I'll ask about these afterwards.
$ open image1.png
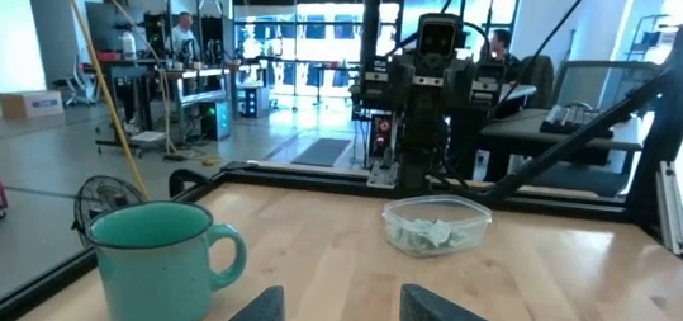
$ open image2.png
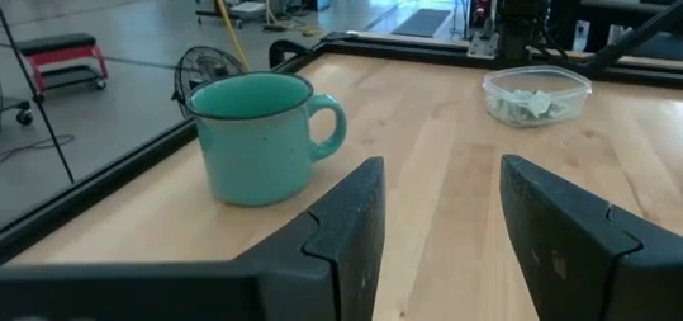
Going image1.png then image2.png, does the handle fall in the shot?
no
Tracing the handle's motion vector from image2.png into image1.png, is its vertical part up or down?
down
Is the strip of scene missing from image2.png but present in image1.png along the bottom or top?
top
